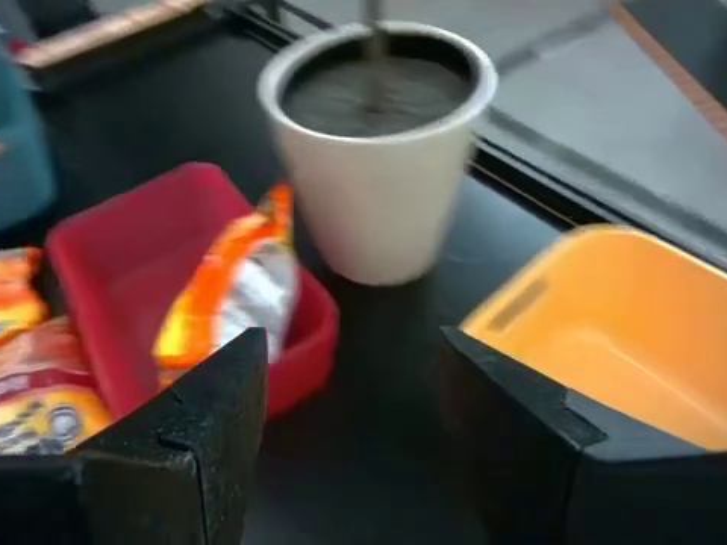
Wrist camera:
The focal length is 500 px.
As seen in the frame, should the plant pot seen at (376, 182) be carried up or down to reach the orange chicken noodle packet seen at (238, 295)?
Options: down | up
down
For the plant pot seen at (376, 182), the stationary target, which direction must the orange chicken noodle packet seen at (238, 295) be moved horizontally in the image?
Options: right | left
right
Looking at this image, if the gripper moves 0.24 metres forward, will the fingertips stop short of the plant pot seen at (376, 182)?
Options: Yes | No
No
